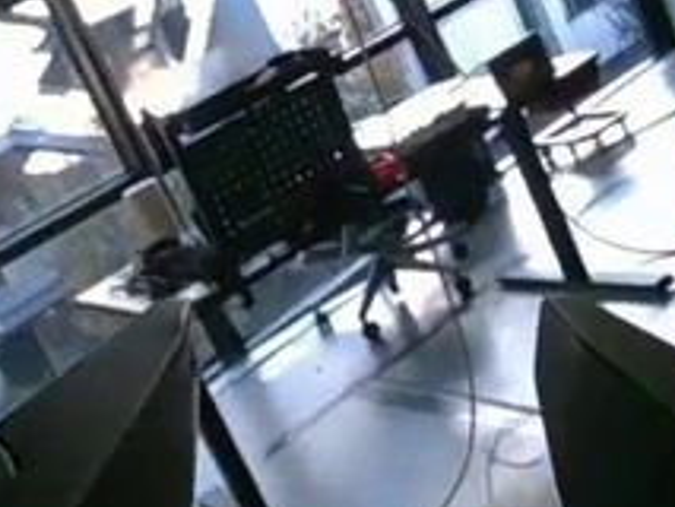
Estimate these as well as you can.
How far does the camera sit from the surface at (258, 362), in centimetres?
408.4 cm
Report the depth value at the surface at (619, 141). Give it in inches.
181.1 in
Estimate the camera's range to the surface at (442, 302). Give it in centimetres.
388.2 cm
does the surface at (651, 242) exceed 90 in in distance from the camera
yes
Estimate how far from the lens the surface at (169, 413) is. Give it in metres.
0.086 m
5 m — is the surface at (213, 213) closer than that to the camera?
yes
